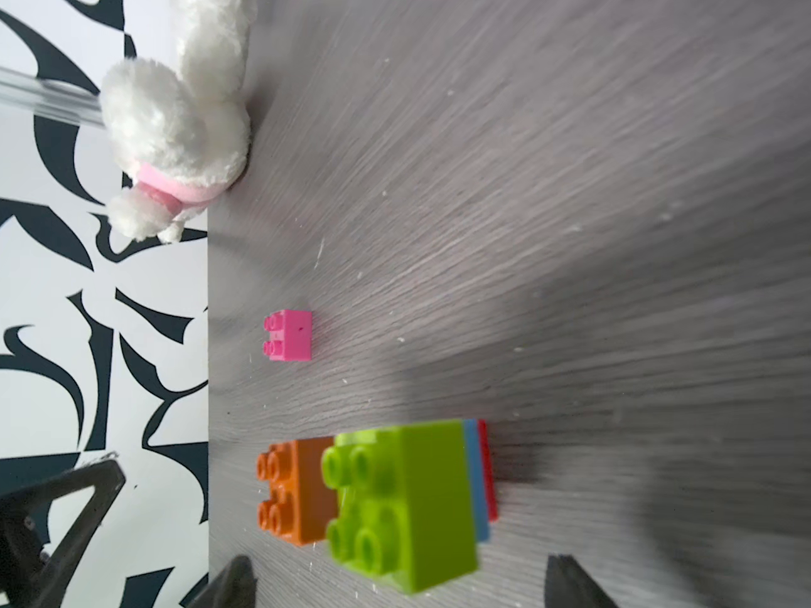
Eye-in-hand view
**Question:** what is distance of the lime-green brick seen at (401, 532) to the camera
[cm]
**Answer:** About 9 centimetres.

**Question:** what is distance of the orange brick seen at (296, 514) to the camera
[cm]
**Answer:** About 14 centimetres.

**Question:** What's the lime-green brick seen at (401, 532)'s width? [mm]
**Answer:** About 32 millimetres.

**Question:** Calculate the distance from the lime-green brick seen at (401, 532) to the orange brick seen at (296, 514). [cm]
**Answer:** About 6 centimetres.

